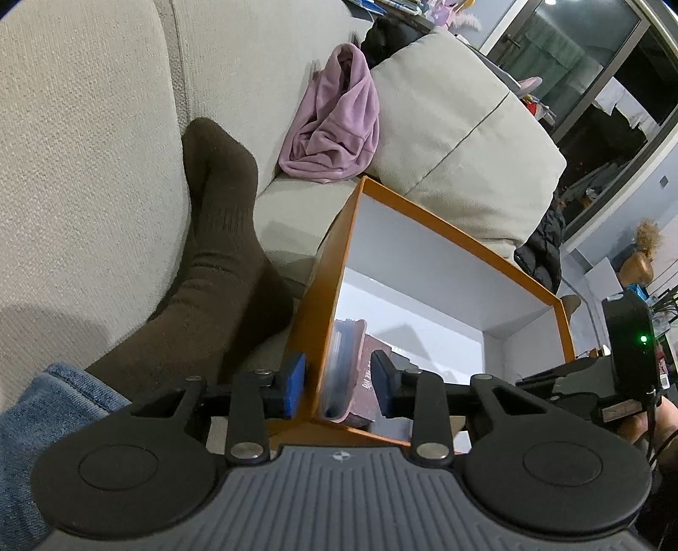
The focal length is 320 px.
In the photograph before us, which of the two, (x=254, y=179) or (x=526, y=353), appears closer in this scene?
(x=254, y=179)

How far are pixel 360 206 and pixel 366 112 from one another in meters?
0.207

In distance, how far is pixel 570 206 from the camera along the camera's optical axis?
2338 millimetres

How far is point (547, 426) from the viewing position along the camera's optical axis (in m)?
0.060

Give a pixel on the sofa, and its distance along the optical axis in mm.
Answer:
[106, 148], 140 mm

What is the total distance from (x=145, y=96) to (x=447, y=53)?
56.4 centimetres

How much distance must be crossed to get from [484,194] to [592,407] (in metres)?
0.387

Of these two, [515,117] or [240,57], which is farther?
[515,117]

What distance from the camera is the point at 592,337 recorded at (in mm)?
1642

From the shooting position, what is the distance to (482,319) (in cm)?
38.7

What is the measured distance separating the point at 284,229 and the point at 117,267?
219 mm

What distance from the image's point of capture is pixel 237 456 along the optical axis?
57mm

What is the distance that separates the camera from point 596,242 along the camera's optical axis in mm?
2117

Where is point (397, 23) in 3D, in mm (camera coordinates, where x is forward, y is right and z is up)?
(495, 115, 564)

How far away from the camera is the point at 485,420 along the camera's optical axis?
74 mm

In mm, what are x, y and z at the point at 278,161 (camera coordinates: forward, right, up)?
(427, -94, 183)

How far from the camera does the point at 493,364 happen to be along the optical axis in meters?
0.379

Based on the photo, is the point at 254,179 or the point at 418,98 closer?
the point at 254,179
